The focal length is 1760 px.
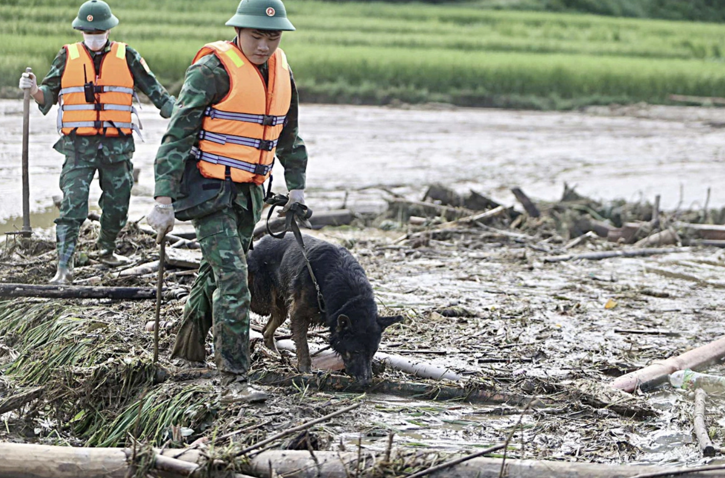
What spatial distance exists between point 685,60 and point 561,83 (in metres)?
14.1

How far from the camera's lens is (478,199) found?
24609mm

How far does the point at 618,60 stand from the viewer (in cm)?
6831

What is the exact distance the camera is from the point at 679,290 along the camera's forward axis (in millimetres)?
17984

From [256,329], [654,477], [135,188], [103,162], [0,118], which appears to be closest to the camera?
[654,477]

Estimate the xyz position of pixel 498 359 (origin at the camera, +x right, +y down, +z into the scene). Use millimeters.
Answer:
(960, 849, 12422)

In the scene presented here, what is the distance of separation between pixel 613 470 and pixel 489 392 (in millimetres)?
2587

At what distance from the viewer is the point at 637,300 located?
16.8 metres

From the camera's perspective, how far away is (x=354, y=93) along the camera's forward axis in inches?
2103

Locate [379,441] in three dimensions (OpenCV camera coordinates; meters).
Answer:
(0.09, 1.05, 9.18)

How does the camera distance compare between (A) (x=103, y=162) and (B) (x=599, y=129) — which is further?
(B) (x=599, y=129)

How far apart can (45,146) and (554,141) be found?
1663cm

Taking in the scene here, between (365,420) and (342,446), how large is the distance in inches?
52.5

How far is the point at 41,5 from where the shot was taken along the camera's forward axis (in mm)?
21062

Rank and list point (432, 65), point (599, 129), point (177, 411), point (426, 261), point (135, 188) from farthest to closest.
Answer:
point (432, 65) → point (599, 129) → point (135, 188) → point (426, 261) → point (177, 411)

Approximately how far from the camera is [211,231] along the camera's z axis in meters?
10.1

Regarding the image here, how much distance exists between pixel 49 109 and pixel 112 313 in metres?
2.97

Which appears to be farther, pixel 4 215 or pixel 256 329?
pixel 4 215

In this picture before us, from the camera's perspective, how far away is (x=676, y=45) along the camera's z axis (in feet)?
258

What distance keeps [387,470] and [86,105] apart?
303 inches

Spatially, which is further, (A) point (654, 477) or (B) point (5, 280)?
(B) point (5, 280)

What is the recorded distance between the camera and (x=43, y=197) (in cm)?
2280

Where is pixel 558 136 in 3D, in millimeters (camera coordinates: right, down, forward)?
(5076, -2661, 45750)
